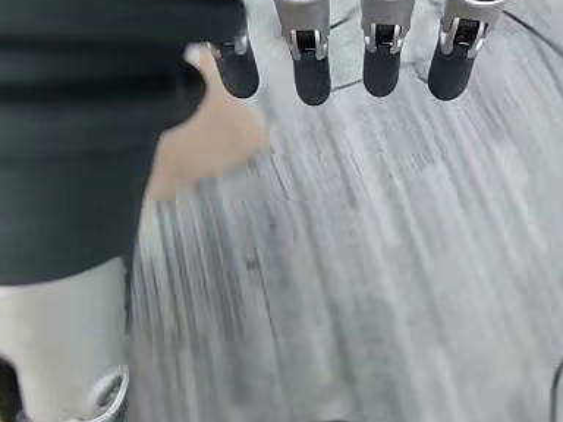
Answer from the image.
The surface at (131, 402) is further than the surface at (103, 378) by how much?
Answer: 60.5 centimeters
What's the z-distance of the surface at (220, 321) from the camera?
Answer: 68.1 centimeters
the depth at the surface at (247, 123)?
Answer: 64.2 centimeters
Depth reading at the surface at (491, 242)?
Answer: 63.5 centimeters
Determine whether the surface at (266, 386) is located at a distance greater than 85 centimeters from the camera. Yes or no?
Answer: no
